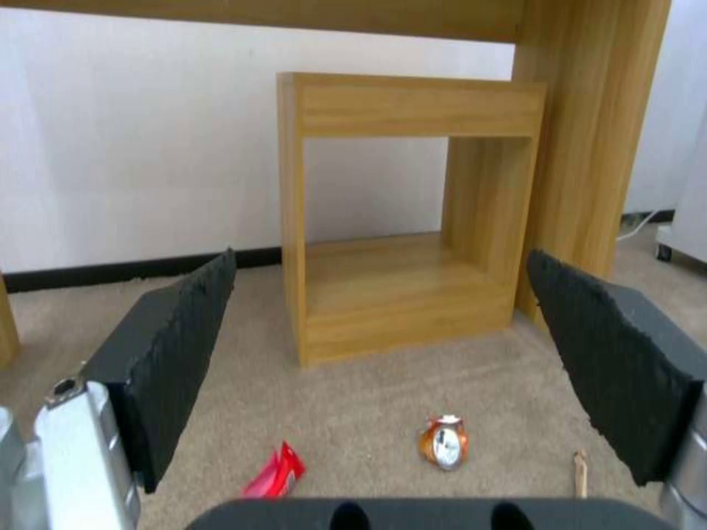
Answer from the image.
<question>So how far away from us is pixel 180,83 in this picture in cm?</question>
<answer>103</answer>
<question>Need depth of the wooden stick at pixel 579,472 from the camera. Give it in cm.</question>
<answer>62</answer>
<question>Less than 51 cm from the camera: is that where pixel 537,428 is? Answer yes or no.</question>
<answer>No</answer>
<question>What's the camera depth reading for the crushed can at pixel 445,443 in cm?</question>
<answer>64</answer>
<question>How far into the scene is pixel 129,154, counting from the camera in cm?</question>
<answer>104</answer>
<question>Would you say pixel 624,125 lies more than 36 cm from where the camera is? Answer yes or no.</question>
<answer>Yes</answer>
<question>How far does the camera sit from pixel 249,163 in cm?</question>
<answer>115</answer>
